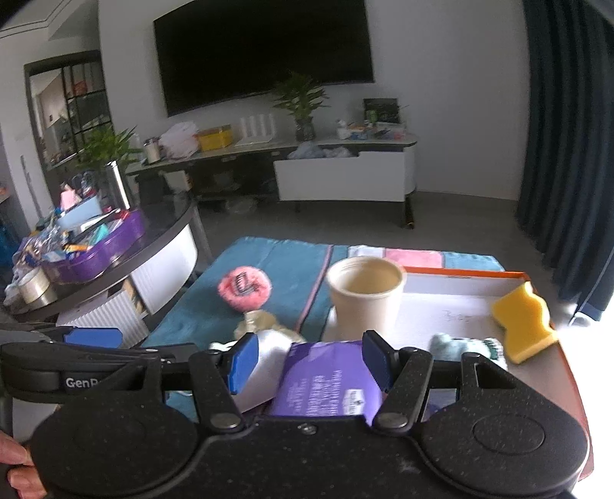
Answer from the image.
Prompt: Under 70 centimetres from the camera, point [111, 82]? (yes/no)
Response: No.

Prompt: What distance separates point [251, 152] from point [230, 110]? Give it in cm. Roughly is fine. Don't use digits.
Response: Forty-seven centimetres.

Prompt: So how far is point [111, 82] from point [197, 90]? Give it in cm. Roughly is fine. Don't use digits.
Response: One hundred eight centimetres.

